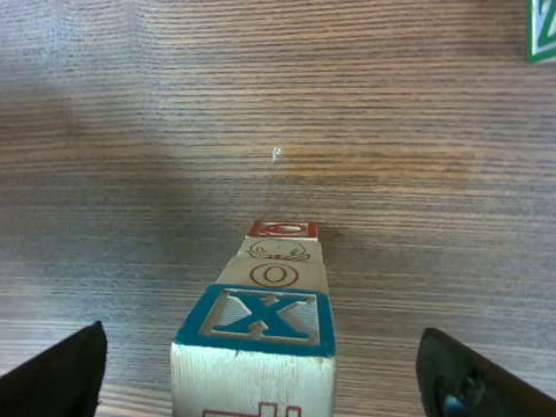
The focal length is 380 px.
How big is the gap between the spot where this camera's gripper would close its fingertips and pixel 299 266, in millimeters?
31

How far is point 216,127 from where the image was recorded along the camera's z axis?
17.7cm

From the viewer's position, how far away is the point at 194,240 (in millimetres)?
189

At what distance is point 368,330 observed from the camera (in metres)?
0.191

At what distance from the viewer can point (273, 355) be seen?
0.213 ft

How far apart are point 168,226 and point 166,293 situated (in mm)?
37

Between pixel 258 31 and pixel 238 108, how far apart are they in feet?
0.114

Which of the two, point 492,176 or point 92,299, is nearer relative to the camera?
point 492,176

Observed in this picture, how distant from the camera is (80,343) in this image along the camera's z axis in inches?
3.19

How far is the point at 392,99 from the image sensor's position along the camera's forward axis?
6.64 inches

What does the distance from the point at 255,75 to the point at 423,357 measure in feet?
0.436

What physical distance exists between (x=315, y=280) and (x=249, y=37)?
0.119 metres

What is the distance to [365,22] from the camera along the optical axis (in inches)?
6.44

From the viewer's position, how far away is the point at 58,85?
180 millimetres

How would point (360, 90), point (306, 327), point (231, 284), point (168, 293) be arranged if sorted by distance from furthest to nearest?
point (168, 293)
point (360, 90)
point (231, 284)
point (306, 327)

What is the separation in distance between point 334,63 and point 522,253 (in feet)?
0.403

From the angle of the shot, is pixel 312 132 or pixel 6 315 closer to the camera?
pixel 312 132

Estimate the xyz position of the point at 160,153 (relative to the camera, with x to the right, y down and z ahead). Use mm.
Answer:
(-58, -27, 182)

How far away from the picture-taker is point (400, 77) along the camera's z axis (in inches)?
6.56

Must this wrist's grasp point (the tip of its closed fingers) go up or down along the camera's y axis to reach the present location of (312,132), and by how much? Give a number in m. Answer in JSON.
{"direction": "up", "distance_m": 0.070}

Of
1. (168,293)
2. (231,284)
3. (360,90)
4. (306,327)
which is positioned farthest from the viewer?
(168,293)

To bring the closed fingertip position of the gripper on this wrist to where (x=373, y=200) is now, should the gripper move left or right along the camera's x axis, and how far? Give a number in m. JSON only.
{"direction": "right", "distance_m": 0.049}

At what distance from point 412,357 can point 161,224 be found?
144 millimetres

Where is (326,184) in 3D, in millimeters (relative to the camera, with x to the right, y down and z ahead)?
(22, -11, 179)

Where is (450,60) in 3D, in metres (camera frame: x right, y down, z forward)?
(0.074, -0.064, 0.164)

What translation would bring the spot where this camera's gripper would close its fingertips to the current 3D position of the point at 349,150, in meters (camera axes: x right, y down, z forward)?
(0.037, -0.062, 0.080)

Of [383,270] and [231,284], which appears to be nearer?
[231,284]
